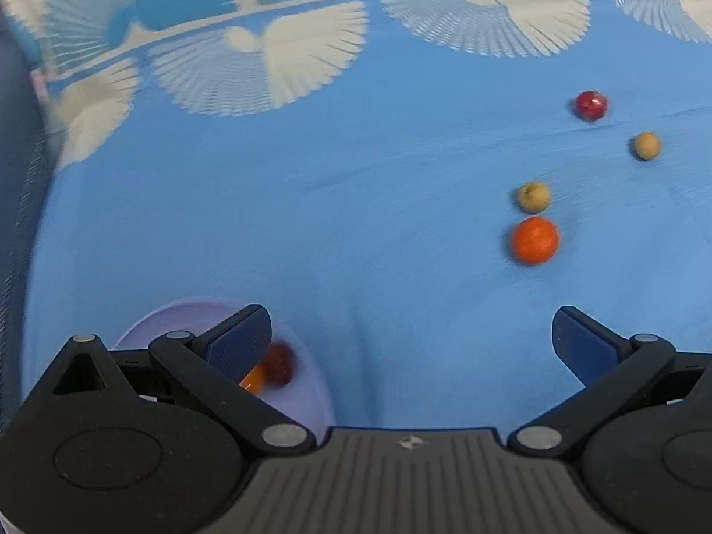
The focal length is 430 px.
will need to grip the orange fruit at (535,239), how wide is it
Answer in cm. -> Approx. 3.7 centimeters.
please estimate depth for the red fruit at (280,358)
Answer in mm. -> Approx. 281 millimeters.
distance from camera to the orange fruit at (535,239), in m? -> Approx. 0.323 meters.
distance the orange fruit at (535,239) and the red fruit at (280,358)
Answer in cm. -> Approx. 20.9 centimeters.
